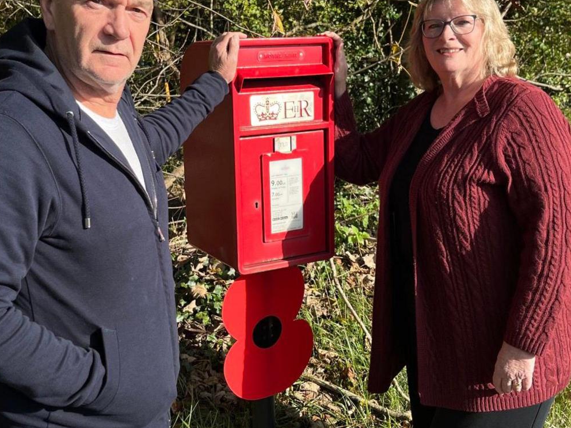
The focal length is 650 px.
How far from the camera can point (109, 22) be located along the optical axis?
152 cm

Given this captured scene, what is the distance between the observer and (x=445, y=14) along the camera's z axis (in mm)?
2240

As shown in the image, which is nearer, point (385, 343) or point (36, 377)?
point (36, 377)

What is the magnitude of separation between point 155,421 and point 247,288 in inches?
37.4

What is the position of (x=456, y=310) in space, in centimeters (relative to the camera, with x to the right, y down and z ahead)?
(55, 31, 218)

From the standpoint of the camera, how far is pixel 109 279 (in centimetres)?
147

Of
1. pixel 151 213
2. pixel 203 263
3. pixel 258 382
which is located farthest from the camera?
pixel 203 263

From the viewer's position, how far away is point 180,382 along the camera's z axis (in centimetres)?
331

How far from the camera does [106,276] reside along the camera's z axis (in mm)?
1464

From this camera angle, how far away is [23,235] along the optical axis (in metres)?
1.30

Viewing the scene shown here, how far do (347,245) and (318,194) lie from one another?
203cm

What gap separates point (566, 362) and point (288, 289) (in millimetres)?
1041

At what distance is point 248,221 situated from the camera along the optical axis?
7.92ft

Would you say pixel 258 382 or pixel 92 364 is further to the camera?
pixel 258 382

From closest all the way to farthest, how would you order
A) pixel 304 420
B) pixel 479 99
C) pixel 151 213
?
pixel 151 213 < pixel 479 99 < pixel 304 420

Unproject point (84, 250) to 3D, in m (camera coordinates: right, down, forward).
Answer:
(-0.45, 0.08, 1.42)

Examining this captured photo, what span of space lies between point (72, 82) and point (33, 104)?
0.63ft

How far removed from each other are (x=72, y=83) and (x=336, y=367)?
251 cm

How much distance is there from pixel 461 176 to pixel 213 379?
190cm

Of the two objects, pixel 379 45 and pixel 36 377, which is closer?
pixel 36 377

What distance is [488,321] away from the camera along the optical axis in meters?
2.17

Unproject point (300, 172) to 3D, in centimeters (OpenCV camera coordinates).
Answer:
(6, -16, 249)

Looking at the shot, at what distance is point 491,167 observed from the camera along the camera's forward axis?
2.06m
